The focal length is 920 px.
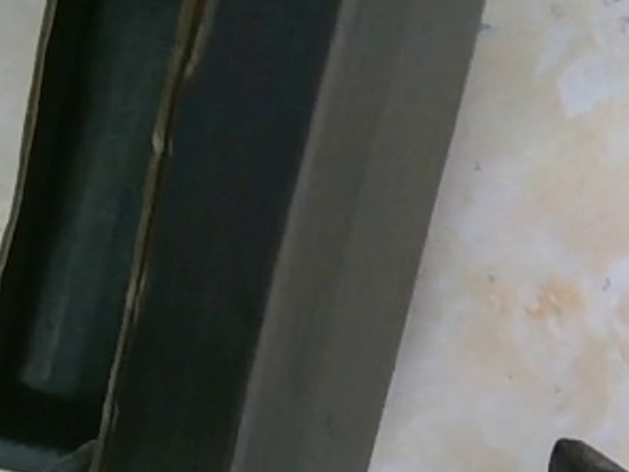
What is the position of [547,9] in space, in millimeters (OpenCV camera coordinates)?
(58, -56, 233)

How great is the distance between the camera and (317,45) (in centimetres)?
11.0

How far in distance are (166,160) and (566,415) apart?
0.170 meters

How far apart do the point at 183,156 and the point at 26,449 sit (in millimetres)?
124

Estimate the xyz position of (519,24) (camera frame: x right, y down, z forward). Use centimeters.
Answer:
(5.1, -5.2, 23.2)

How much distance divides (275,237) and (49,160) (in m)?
0.103

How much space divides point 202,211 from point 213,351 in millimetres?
16

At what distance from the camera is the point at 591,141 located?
237 mm

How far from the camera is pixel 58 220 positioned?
0.202 m

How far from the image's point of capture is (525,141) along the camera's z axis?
0.767ft

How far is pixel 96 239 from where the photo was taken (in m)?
0.209

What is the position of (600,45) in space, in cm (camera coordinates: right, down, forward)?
(7.3, -4.8, 23.7)

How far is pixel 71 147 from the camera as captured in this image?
0.204 m

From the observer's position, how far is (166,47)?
0.207 metres

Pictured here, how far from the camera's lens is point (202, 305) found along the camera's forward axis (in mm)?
106

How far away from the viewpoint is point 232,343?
0.108 m

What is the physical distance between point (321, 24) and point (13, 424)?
13.4 centimetres
